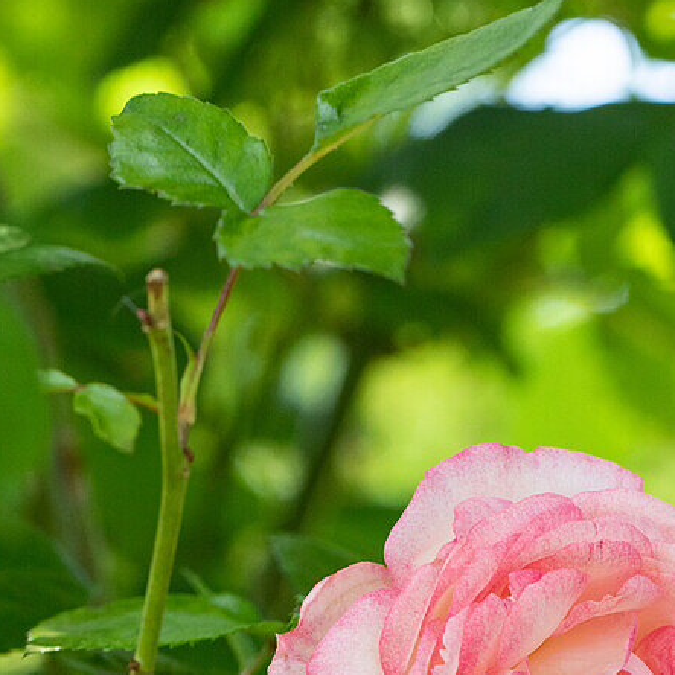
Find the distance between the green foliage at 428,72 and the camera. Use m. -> approx. 0.387 meters
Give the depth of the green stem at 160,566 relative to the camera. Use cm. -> approx. 35.8 centimeters
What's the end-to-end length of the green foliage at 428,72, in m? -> approx. 0.046 meters
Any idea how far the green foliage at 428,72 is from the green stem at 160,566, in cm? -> approx. 9.8 centimeters
